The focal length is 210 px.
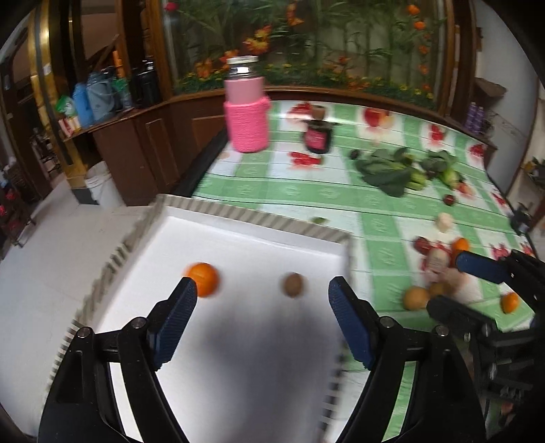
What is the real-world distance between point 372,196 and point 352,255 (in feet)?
0.508

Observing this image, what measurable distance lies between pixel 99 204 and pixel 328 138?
185.7 cm

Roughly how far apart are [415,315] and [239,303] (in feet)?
0.595

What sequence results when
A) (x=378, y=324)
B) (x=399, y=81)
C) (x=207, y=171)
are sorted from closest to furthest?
1. (x=378, y=324)
2. (x=207, y=171)
3. (x=399, y=81)

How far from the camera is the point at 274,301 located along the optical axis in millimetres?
182

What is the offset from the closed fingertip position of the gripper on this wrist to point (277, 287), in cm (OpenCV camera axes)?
(1.5, 2.5, 6.2)

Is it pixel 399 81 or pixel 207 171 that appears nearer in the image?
pixel 207 171

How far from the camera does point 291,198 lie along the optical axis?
288mm

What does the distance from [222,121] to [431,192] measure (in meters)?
1.143

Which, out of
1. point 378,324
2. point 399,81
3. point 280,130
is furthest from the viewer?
point 399,81

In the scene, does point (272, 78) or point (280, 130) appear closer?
point (280, 130)

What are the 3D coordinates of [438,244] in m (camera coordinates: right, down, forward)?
(0.245, 0.029, 0.215)

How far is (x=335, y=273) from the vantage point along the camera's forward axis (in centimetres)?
20.0

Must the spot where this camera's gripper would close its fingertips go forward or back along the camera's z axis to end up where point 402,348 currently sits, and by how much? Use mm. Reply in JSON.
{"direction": "back", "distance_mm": 78}

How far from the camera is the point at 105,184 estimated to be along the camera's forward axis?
1290 mm

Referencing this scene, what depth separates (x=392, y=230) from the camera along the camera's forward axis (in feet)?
0.786

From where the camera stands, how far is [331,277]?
197 mm

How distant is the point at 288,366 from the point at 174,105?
4.428 feet

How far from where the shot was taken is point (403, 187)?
0.287 meters

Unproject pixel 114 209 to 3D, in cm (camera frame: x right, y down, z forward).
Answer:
(-125.1, -12.0, 145.7)

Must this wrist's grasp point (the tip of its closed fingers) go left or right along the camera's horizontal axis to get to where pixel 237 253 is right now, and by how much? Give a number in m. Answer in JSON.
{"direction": "left", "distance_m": 0.026}

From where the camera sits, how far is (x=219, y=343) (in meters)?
0.154

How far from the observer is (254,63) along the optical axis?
0.283 m

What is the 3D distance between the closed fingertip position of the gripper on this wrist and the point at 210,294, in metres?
0.075

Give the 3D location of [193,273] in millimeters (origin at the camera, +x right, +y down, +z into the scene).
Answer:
(-61, 44, 176)

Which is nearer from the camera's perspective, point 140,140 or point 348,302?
point 348,302

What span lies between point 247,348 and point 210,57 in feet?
4.334
